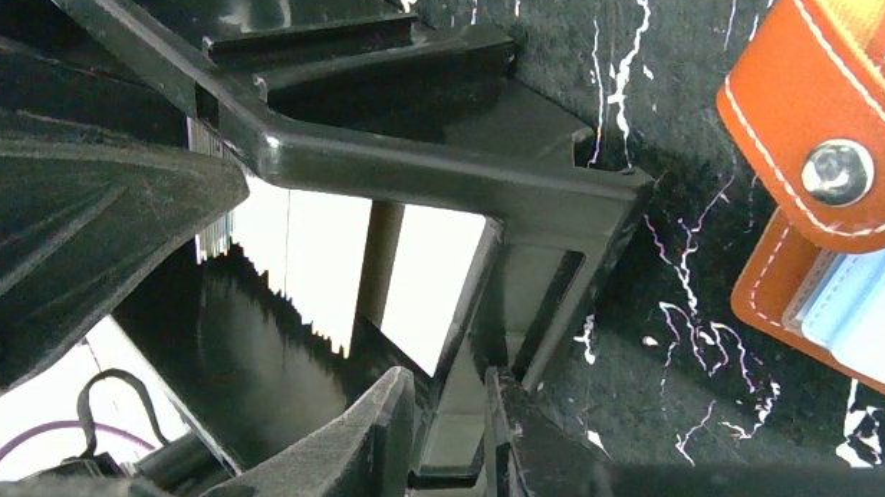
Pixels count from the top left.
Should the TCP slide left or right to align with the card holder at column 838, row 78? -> right
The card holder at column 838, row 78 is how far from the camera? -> 8.5 cm
